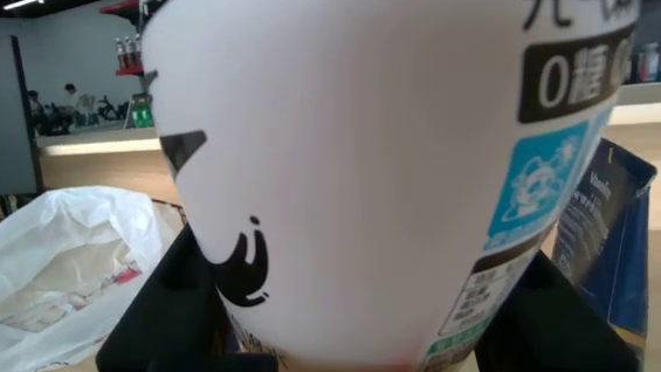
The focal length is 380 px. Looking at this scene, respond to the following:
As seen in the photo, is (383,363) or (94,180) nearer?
(383,363)

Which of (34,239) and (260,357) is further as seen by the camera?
(34,239)

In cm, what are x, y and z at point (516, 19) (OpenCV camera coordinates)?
(2.1, -1.9, 4.5)

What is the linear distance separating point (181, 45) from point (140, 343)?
0.166 feet

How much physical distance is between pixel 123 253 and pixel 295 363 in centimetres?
58.8

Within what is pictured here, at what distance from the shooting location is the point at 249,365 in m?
0.06

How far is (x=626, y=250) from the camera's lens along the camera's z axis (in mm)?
167

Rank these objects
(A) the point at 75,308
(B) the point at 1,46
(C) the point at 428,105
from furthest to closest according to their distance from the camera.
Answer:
(B) the point at 1,46 > (A) the point at 75,308 > (C) the point at 428,105

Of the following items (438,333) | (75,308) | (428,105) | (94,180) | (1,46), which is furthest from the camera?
(94,180)

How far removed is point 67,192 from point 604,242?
63.4 cm

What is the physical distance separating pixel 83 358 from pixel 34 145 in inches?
18.35

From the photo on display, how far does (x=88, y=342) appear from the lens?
37.9 centimetres

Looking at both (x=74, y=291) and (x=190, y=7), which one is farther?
(x=74, y=291)

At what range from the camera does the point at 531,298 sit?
0.257 feet

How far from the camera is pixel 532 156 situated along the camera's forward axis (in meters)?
0.05

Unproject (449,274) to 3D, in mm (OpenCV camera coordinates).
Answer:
(19, 14, 61)

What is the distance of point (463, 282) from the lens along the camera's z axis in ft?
0.21

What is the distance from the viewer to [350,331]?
67mm

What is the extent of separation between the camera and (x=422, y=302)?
64 mm

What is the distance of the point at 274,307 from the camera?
67 mm

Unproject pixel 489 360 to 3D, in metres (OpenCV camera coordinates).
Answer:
(0.035, 0.039, 0.086)

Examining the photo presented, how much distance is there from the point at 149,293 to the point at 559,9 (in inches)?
3.25
